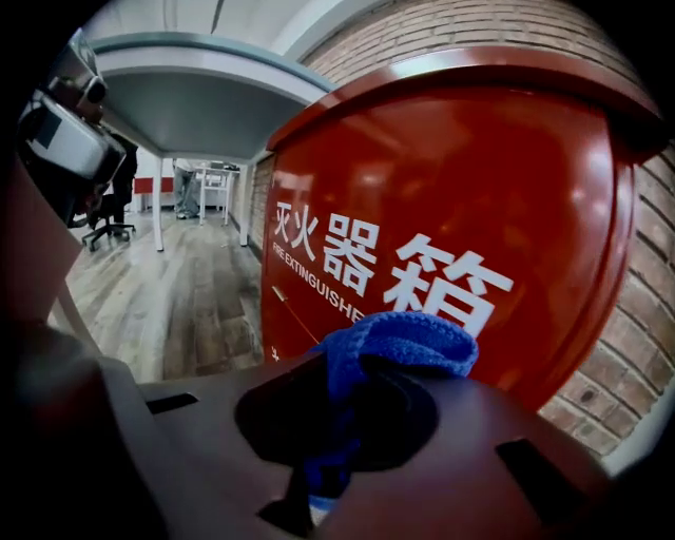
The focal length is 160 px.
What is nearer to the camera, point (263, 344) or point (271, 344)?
point (271, 344)

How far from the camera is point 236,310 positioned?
57.2cm

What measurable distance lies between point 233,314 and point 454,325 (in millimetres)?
694

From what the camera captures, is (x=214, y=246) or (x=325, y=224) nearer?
(x=325, y=224)

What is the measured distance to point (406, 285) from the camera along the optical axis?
71 millimetres

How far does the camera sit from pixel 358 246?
90mm

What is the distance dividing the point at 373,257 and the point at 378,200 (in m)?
0.030

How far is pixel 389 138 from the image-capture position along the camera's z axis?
2.58 inches

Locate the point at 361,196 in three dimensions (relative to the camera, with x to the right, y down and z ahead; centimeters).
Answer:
(1.1, -4.2, 8.4)

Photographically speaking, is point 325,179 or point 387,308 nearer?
point 387,308

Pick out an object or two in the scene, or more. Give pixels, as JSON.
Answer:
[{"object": "bunched blue cloth", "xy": [401, 340]}]

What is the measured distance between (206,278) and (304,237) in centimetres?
89.6

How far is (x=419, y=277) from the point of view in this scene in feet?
0.215

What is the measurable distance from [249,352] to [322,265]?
0.474 m

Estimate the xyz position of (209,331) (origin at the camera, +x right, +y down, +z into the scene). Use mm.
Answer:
(-453, 204, 437)

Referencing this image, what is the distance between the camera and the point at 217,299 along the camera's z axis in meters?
0.600

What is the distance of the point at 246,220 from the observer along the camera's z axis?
1250 millimetres

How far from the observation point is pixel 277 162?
0.602 feet
